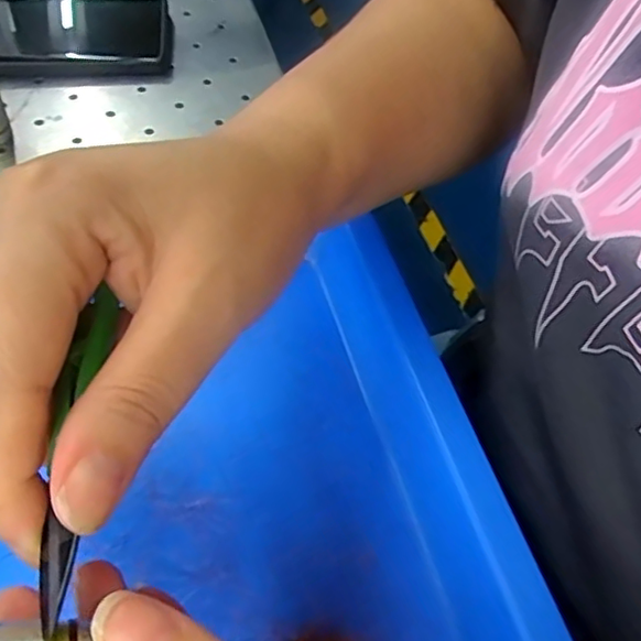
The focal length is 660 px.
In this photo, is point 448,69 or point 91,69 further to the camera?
point 91,69

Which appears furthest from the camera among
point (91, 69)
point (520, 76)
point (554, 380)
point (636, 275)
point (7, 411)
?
point (91, 69)

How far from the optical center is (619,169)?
18.3 cm

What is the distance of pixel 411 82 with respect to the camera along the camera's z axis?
238 millimetres

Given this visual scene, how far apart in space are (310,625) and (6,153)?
0.28 meters

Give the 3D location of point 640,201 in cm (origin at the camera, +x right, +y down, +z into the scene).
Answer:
(8.7, -3.3, 18.2)

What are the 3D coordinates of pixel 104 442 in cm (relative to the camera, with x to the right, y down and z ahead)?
(-4.3, 2.4, 13.1)

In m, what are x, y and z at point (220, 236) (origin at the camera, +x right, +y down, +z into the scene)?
(-0.022, -0.019, 0.145)

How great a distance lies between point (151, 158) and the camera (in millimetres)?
146

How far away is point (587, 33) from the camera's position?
0.636 ft

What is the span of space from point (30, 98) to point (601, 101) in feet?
1.04

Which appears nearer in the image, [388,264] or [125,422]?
[125,422]

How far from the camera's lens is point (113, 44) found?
386 mm

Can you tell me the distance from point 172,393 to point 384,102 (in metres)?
0.14

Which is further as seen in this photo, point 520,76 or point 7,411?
point 520,76

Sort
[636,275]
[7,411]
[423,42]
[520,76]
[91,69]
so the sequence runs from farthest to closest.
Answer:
[91,69] > [520,76] > [423,42] > [636,275] > [7,411]

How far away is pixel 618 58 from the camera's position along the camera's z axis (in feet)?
0.59

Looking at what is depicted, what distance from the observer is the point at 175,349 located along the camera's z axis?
139 millimetres

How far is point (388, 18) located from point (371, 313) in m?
0.12

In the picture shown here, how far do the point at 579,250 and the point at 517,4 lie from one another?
0.13 meters

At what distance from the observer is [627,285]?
19.0 cm

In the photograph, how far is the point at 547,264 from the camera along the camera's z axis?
207mm

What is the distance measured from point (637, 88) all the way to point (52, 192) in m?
0.15
